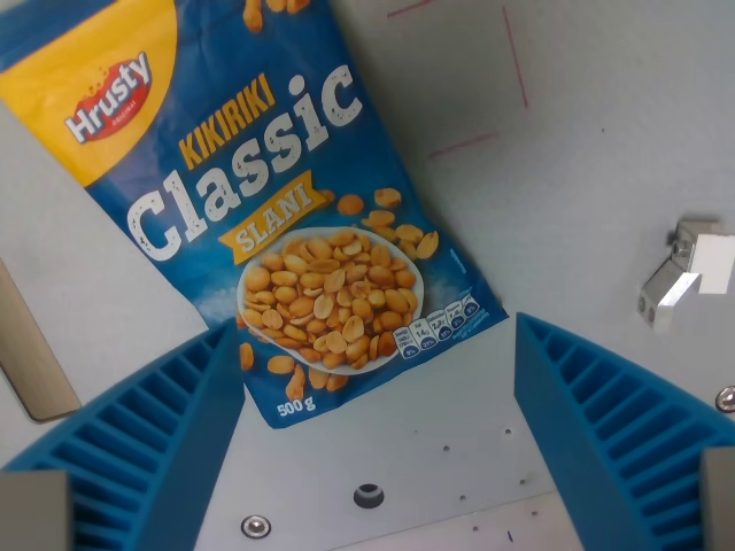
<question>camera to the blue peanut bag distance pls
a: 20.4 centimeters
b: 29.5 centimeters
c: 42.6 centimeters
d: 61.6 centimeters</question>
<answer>b</answer>
